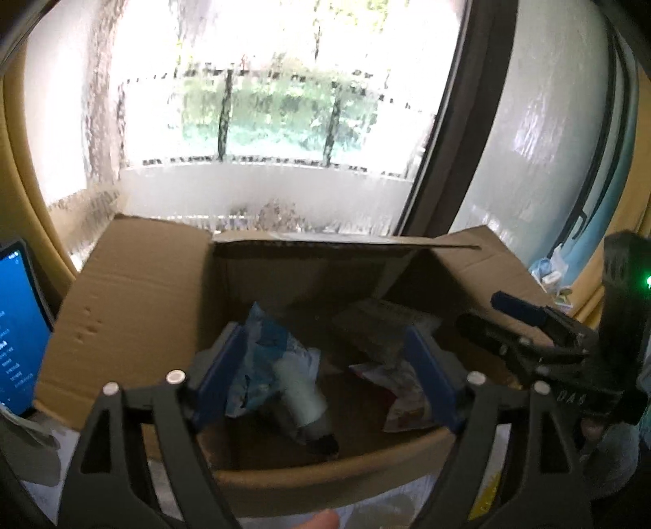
Depth estimate for the surface at (x=209, y=80), please.
a. 207 millimeters
b. 381 millimeters
c. 113 millimeters
d. 702 millimeters
a
Depth estimate for the surface at (x=459, y=81), please.
a. 670 millimeters
b. 258 millimeters
c. 1080 millimeters
d. 416 millimeters
b
Depth estimate for the surface at (x=205, y=83), please.
a. 366 millimeters
b. 208 millimeters
b
Depth estimate for the surface at (x=256, y=136), please.
a. 595 millimeters
b. 1295 millimeters
c. 273 millimeters
c
Depth estimate for the surface at (x=208, y=345), please.
a. 77 millimeters
b. 16 millimeters
c. 168 millimeters
d. 36 millimeters
c
Depth estimate for the surface at (x=207, y=258), please.
a. 470 millimeters
b. 218 millimeters
c. 101 millimeters
d. 1016 millimeters
b
What's the depth to the surface at (x=490, y=184)?
a. 158 millimeters
b. 378 millimeters
c. 102 millimeters
d. 244 millimeters
b
